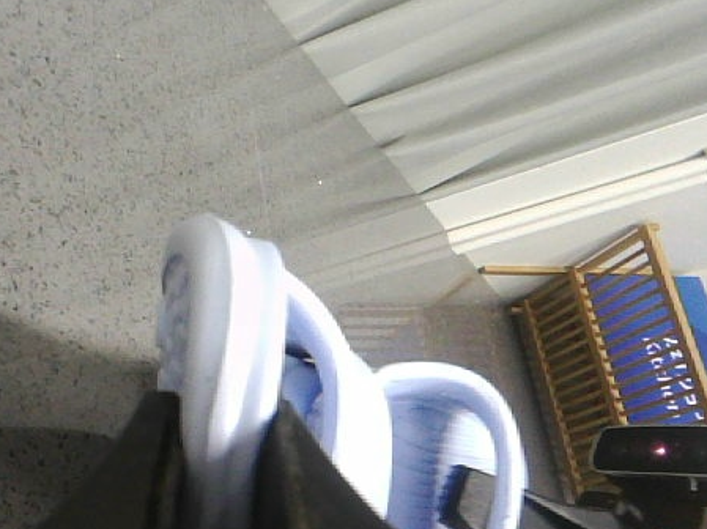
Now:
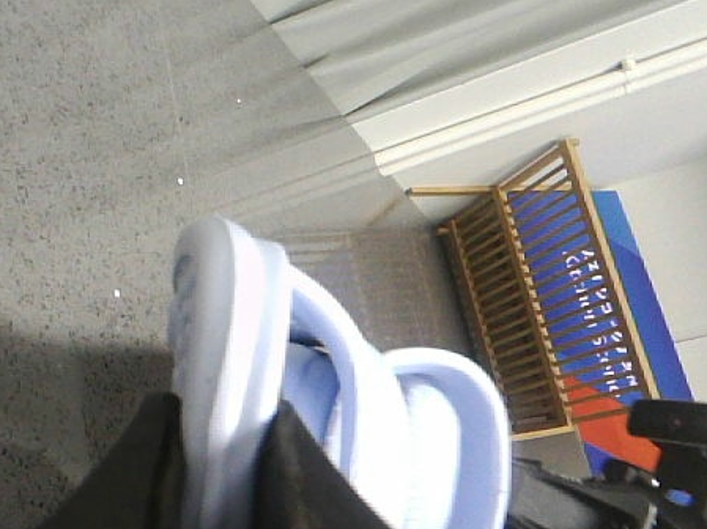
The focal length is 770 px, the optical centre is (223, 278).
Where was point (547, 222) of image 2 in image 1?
[626, 307]
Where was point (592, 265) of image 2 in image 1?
[675, 353]
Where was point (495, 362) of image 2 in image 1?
[570, 449]
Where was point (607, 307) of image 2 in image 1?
[691, 399]
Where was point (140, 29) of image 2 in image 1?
[228, 113]
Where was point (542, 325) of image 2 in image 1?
[621, 413]
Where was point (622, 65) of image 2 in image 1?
[706, 152]
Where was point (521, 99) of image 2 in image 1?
[600, 184]
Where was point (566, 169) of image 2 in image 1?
[646, 253]
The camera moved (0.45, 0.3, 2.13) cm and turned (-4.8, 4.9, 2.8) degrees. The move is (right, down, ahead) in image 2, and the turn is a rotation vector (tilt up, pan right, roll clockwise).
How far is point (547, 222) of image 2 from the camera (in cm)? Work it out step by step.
Match in image 1: (626, 307)
Lens distortion: small
Corrected for the turn = (626, 307) rotated by (4.8, -4.9, -2.8) degrees = (545, 225)
Disparity in y = 225 - 222 = 3 px, too small to triangulate
Depth ≈ 127.1 cm
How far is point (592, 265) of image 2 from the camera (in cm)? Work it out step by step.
Match in image 1: (675, 353)
Lens distortion: small
Corrected for the turn = (675, 353) rotated by (4.8, -4.9, -2.8) degrees = (591, 267)
Disparity in y = 267 - 265 = 2 px, too small to triangulate
Depth ≈ 121.4 cm
